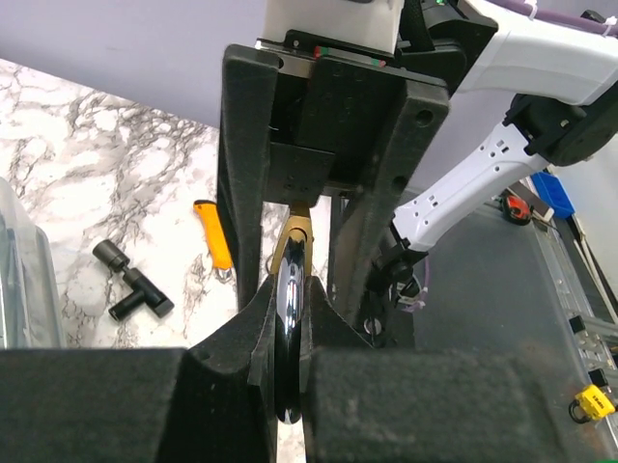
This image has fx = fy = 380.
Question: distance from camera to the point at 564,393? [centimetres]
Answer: 66.7 cm

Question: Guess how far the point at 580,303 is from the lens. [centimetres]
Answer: 82.6 cm

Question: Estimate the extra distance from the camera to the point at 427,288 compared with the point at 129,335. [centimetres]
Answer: 22.0 cm

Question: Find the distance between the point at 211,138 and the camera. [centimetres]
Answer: 73.3 cm

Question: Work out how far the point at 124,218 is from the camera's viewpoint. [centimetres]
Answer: 56.9 cm

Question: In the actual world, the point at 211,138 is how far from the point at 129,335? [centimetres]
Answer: 40.7 cm

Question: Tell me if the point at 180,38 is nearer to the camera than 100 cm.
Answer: yes

